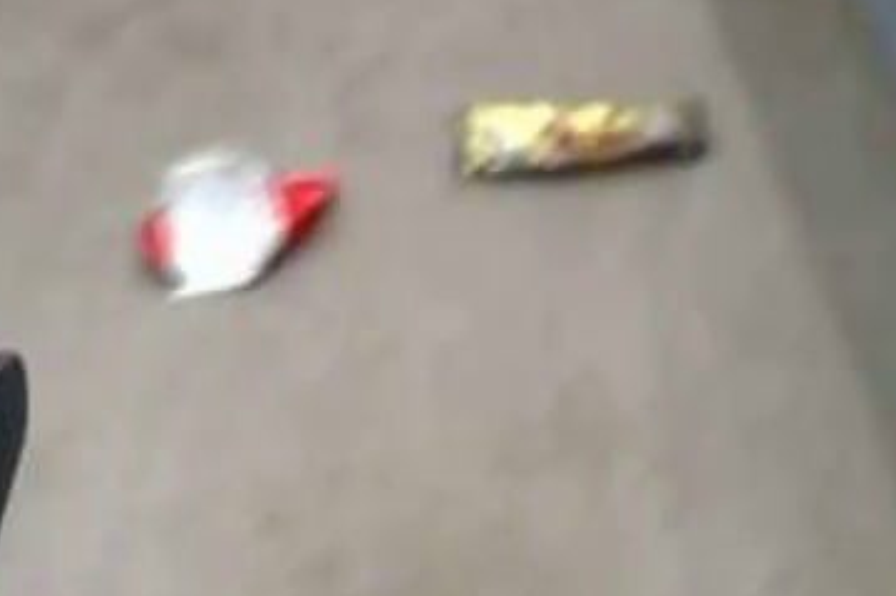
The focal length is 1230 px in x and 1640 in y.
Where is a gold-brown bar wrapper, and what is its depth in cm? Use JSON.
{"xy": [507, 135], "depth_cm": 102.4}
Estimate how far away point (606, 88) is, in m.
1.10
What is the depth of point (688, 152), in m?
1.00
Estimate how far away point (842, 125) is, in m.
1.00
